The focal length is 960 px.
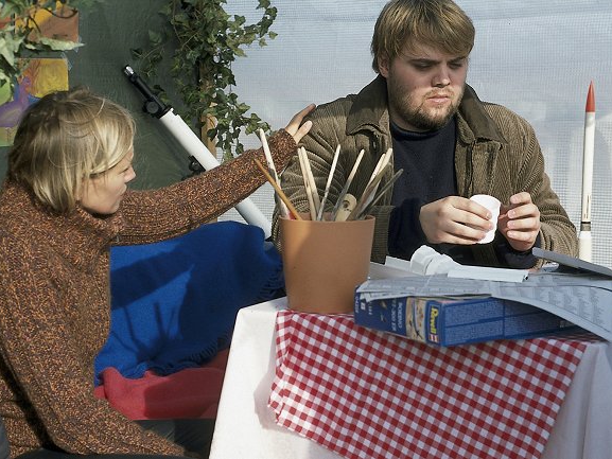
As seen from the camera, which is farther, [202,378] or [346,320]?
[202,378]

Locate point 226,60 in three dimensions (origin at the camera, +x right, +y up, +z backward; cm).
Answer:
(-30, 63, -362)

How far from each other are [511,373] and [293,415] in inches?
15.3

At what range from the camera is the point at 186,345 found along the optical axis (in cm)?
299

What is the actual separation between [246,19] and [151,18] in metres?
0.36

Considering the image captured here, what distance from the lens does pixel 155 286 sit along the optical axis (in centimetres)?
305

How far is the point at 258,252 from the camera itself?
3.27m

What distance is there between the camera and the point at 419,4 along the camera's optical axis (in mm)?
2489

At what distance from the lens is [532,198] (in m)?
2.57

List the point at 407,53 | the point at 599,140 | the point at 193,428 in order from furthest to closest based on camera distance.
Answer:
the point at 599,140
the point at 407,53
the point at 193,428

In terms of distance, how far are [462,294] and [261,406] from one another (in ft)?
1.43

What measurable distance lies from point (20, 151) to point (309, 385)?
710 mm

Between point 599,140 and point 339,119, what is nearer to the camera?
point 339,119

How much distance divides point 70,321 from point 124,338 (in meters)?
1.07

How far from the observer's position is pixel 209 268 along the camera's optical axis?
318 cm

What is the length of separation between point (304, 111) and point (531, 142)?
69 centimetres

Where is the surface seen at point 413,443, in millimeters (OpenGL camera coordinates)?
(175, -351, -1580)

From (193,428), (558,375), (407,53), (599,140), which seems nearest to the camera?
(558,375)

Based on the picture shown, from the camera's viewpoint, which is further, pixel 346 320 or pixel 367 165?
pixel 367 165

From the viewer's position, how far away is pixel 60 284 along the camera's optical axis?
179 centimetres

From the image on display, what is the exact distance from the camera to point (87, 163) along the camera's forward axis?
5.92 ft

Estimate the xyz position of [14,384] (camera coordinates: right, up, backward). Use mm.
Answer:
(-547, -291, -1806)

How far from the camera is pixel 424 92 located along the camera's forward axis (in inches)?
97.6
